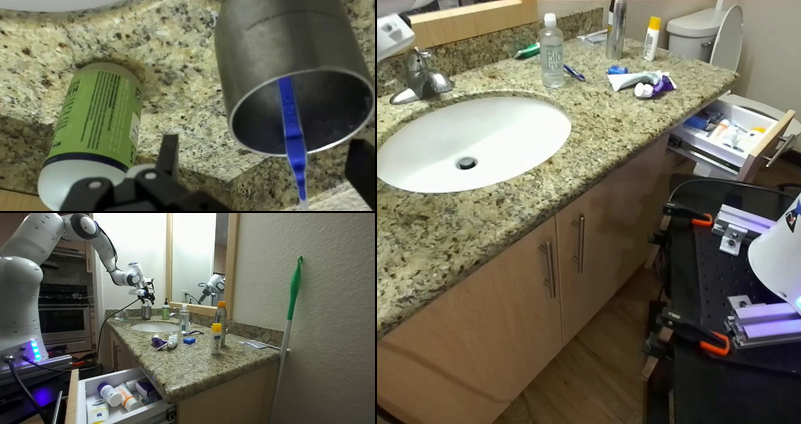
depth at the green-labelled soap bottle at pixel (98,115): 24.4 cm
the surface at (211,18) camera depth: 25.2 cm
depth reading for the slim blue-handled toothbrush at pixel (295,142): 18.8 cm
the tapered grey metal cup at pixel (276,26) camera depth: 16.4 cm
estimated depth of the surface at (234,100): 16.7 cm
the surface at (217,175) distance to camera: 46.3 cm
